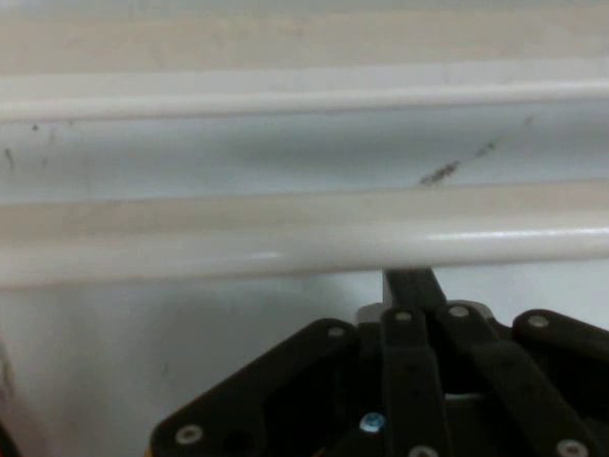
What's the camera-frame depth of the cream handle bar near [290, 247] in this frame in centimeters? 13.4 cm
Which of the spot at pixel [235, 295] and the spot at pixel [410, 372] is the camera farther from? the spot at pixel [235, 295]
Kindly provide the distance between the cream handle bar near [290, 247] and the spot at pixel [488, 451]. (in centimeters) 5.6 cm
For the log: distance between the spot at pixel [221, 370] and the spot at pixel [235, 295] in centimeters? 3.1 cm
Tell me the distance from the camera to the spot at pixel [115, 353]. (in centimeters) 26.0 cm
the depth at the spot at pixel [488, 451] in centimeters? 10.2 cm
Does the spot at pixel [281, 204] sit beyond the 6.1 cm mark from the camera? yep
